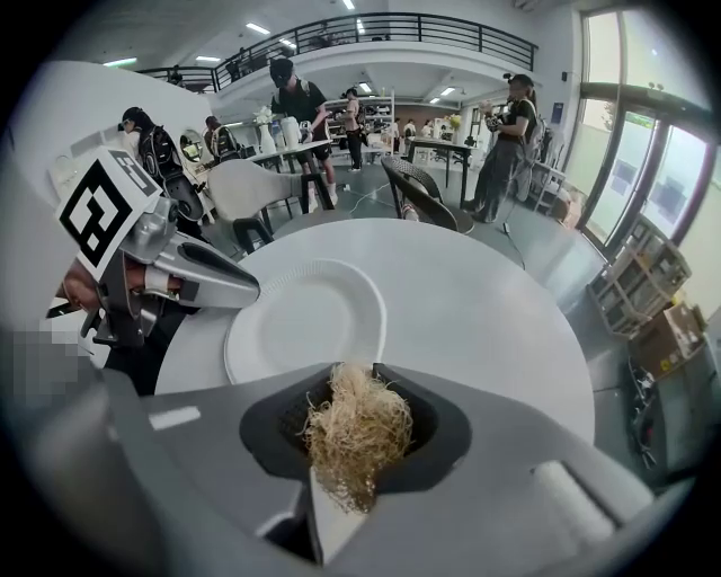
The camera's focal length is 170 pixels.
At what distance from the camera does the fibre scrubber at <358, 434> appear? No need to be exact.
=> 7 cm
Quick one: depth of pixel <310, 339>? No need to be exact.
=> 15 cm
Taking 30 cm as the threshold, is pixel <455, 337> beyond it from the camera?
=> No
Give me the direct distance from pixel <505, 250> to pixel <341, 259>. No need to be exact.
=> 176 cm
